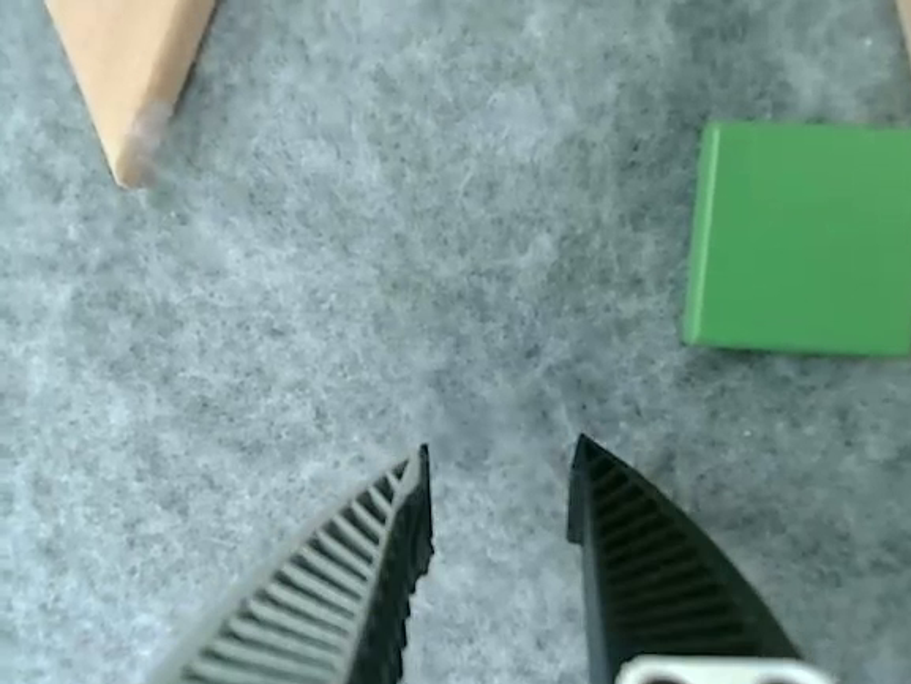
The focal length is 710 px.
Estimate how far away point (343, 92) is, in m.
0.127
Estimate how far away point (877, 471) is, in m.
0.127
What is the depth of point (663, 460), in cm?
13.1
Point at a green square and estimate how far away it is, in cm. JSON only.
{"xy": [812, 214], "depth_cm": 11.2}
